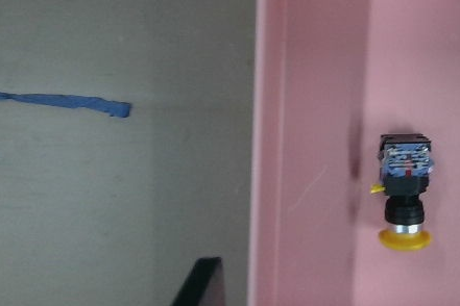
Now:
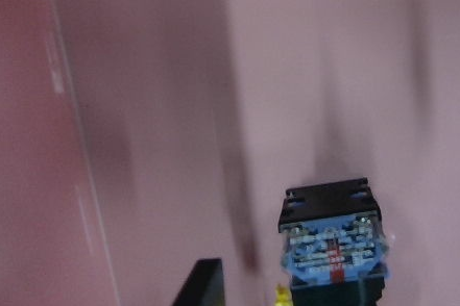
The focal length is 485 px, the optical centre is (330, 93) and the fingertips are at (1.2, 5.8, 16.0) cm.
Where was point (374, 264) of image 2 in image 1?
[426, 171]
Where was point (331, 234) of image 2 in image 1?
[408, 152]
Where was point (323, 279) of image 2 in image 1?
[401, 174]
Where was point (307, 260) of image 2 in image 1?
[395, 163]
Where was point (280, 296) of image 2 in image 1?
[373, 186]
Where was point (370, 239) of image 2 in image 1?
[427, 156]
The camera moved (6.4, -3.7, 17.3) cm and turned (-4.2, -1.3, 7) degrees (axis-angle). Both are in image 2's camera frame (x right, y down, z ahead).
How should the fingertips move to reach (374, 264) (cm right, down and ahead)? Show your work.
In image 1: (426, 171)
Lens distortion: small
With the camera's turn undone = (426, 171) rotated by (4.2, 1.3, -7) degrees = (443, 122)
Shift in y = 122 - 264 = -142 px
Pixels from centre = 122 - 93 = 29 px
Depth = (focal length · move down - pixels from centre · move ahead) / shift = (485 · (-3.7) - 29 · 17.3) / (-142) = (-1794.5 - 501.7) / (-142) = -2296.2 / (-142) = 16.2 cm
Right of the camera = (x - centre x) · depth / focal length = (374 - 330) · 16.2 / 485 = 1.5 cm
Down from the camera = (y - centre y) · depth / focal length = (264 - 93) · 16.2 / 485 = 5.7 cm
From the fingertips = (right, down, depth) - fingertips = (1.5, 5.7, 16.2) - (1.2, 5.8, 16.0) = (0.3, -0.1, 0.2) cm
Would the fingertips close on that exact spot? yes
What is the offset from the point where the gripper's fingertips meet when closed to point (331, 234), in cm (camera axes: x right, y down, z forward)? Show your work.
In image 1: (408, 152)
Lens distortion: small
With the camera's turn undone = (408, 152) rotated by (4.2, 1.3, -7) degrees = (423, 106)
Shift in y = 106 - 234 = -128 px
Pixels from centre = 106 - 93 = 13 px
Depth = (focal length · move down - pixels from centre · move ahead) / shift = (485 · (-3.7) - 13 · 17.3) / (-128) = (-1794.5 - 224.9) / (-128) = -2019.4 / (-128) = 15.8 cm
Right of the camera = (x - centre x) · depth / focal length = (331 - 330) · 15.8 / 485 = 0.0 cm
Down from the camera = (y - centre y) · depth / focal length = (234 - 93) · 15.8 / 485 = 4.6 cm
From the fingertips = (right, down, depth) - fingertips = (0.0, 4.6, 15.8) - (1.2, 5.8, 16.0) = (-1.2, -1.2, -0.2) cm
Would the fingertips close on that exact spot? maybe
